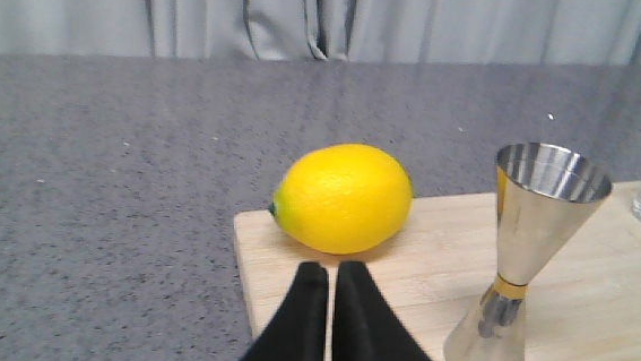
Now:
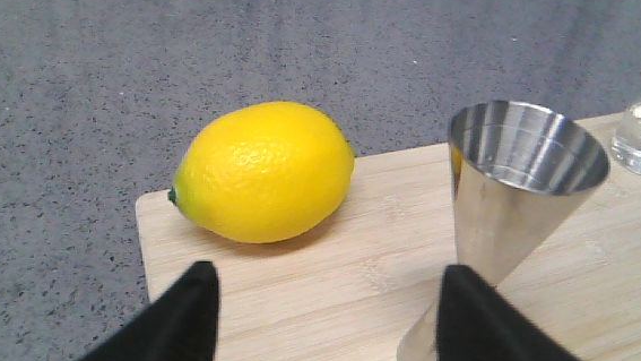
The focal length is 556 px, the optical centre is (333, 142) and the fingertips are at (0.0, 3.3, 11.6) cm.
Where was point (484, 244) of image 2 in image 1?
[519, 243]
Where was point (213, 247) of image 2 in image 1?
[295, 255]
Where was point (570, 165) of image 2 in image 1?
[583, 188]
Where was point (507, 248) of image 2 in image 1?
[535, 247]
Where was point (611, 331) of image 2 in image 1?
[625, 347]
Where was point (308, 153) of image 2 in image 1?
[380, 182]
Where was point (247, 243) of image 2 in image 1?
[325, 253]
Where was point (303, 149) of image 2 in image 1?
[377, 179]
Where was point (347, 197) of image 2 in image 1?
[404, 228]
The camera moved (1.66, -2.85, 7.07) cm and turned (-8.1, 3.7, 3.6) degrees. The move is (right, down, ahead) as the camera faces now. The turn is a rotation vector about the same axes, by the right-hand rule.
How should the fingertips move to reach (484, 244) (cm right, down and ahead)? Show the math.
Match in image 1: (519, 243)
Lens distortion: small
With the camera's turn undone = (519, 243) rotated by (8.1, -3.7, -3.6) degrees = (481, 152)
Disparity in y = 152 - 244 = -92 px
Pixels from centre = 152 - 142 = 10 px
Depth = (focal length * move down - pixels from centre * move ahead) / disparity = (556 * (-2.85) - 10 * 7.07) / (-92) = (-1584.6 - 70.7) / (-92) = -1655.3 / (-92) = 18.0 cm
Right of the camera = (x - centre x) * depth / focal length = (484 - 333) * 18.0 / 556 = 4.9 cm
Down from the camera = (y - centre y) * depth / focal length = (244 - 142) * 18.0 / 556 = 3.3 cm
From the fingertips = (right, down, depth) - fingertips = (4.9, 3.3, 18.0) - (0.0, 3.3, 11.6) = (4.9, 0.0, 6.4) cm
If I closed now, would that point be between the fingertips? no
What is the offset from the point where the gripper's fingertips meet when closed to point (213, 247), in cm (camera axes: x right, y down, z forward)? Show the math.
Match in image 1: (295, 255)
Lens distortion: small
With the camera's turn undone = (295, 255) rotated by (8.1, -3.7, -3.6) degrees = (264, 179)
Disparity in y = 179 - 247 = -68 px
Pixels from centre = 179 - 142 = 37 px
Depth = (focal length * move down - pixels from centre * move ahead) / disparity = (556 * (-2.85) - 37 * 7.07) / (-68) = (-1584.6 - 261.59) / (-68) = -1846.19 / (-68) = 27.1 cm
Right of the camera = (x - centre x) * depth / focal length = (213 - 333) * 27.1 / 556 = -5.8 cm
Down from the camera = (y - centre y) * depth / focal length = (247 - 142) * 27.1 / 556 = 5.1 cm
From the fingertips = (right, down, depth) - fingertips = (-5.8, 5.1, 27.1) - (0.0, 3.3, 11.6) = (-5.8, 1.8, 15.5) cm
If I closed now, would that point be between the fingertips? no
